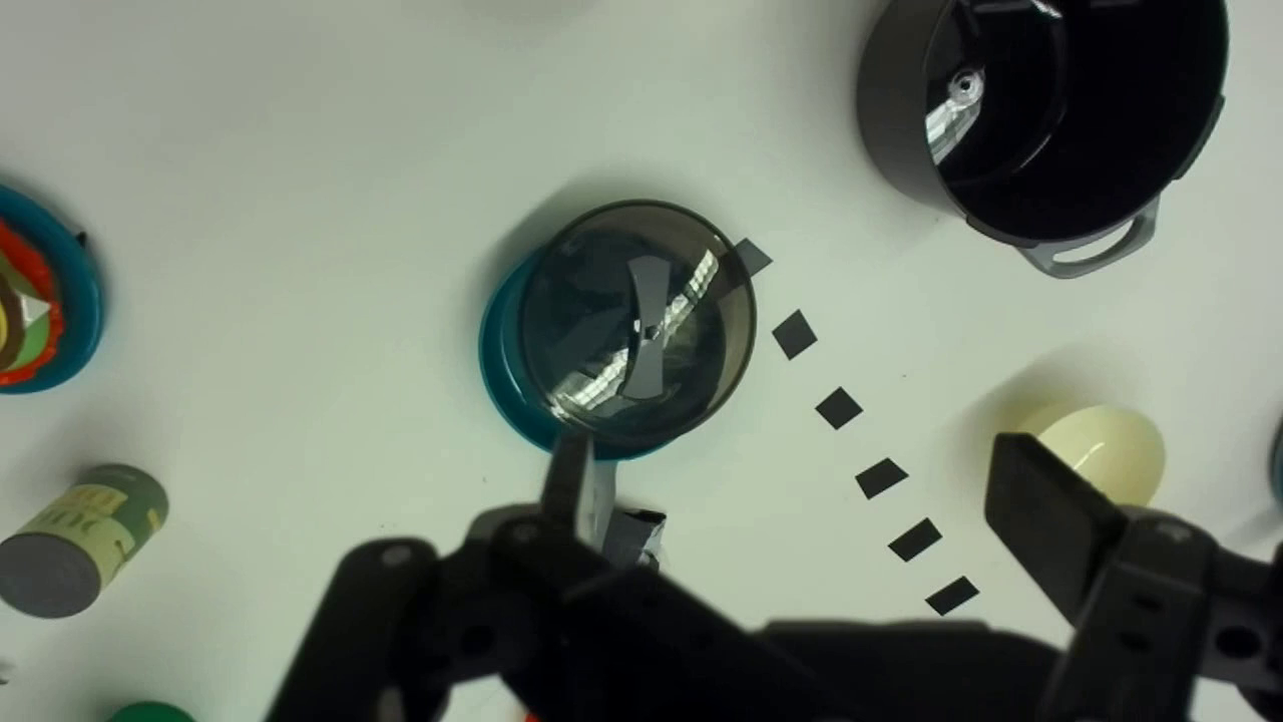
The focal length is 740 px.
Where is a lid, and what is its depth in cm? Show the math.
Location: (642, 327)
Opposite edges: (534, 270), (742, 374)
Size in pixels = √((742 − 534)² + (374 − 270)²) = 233 px
Real size ≈ 11.0 cm
Depth = focal length × real size / size in pixels = 740 × 11.0 / 233 = 34.9 cm
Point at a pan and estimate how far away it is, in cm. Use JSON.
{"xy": [503, 371], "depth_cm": 35.6}
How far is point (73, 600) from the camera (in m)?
0.32
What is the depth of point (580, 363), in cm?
33.5
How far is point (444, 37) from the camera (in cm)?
31.0
